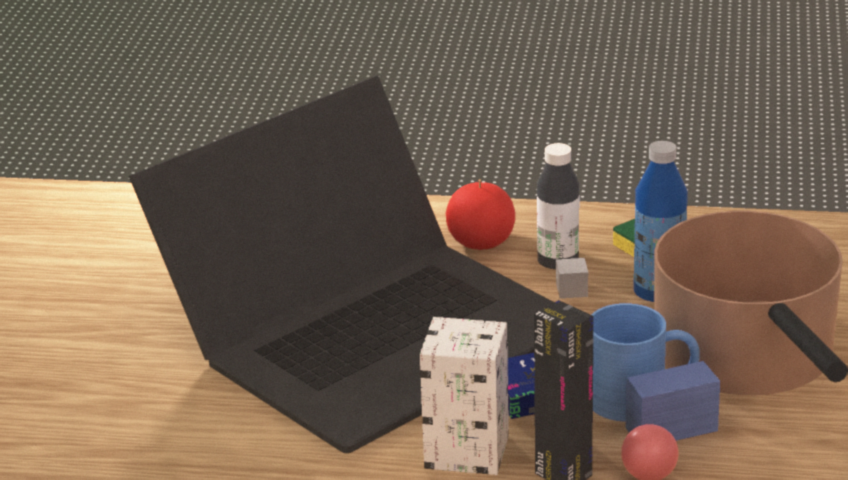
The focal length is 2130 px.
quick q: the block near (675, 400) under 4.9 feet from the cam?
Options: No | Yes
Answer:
No
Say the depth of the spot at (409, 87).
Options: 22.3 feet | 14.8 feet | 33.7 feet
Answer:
14.8 feet
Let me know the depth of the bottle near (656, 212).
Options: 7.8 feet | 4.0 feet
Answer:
7.8 feet
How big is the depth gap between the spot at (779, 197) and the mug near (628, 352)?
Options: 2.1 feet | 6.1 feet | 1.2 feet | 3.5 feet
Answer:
6.1 feet
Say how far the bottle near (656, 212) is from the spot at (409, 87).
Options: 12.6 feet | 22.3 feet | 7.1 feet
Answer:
7.1 feet
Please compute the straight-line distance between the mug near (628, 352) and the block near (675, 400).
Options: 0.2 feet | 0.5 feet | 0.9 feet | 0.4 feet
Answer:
0.2 feet
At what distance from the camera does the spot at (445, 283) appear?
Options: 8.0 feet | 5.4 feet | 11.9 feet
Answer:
8.0 feet
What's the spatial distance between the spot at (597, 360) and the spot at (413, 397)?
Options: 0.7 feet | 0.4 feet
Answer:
0.7 feet
